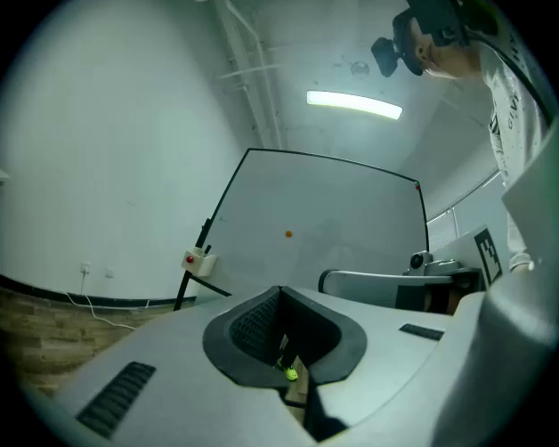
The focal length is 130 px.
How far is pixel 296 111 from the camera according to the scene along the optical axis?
226.9 centimetres

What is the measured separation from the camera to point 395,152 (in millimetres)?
2351

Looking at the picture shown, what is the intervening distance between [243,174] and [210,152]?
1.546 metres

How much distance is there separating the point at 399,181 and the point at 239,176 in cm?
112.2

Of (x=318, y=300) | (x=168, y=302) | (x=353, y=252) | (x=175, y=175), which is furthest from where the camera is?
(x=168, y=302)

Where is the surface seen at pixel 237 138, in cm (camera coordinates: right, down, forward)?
(-84.0, -169.5, 234.2)

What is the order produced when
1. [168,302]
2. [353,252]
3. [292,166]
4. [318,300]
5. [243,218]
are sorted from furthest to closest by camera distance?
1. [168,302]
2. [292,166]
3. [243,218]
4. [353,252]
5. [318,300]

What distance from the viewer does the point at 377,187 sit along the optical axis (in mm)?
740

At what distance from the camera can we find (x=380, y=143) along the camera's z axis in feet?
7.637

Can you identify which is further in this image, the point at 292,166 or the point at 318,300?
the point at 292,166

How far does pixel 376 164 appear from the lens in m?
2.820

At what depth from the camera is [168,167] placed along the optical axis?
1.316m

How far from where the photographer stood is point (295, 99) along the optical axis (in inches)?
80.23

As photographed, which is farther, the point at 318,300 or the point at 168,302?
the point at 168,302

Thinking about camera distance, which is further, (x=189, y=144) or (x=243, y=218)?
(x=189, y=144)

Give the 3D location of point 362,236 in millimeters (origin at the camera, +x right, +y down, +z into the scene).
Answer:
(443, 70, 649)

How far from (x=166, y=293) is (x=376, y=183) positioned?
288.2 cm

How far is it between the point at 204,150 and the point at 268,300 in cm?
233.1

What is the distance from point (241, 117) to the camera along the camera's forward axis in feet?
7.321

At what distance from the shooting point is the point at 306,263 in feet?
2.081

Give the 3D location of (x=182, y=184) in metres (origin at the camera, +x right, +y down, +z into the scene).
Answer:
(-1.339, -0.537, 1.589)

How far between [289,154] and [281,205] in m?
0.415

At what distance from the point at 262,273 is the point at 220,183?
2.160 m
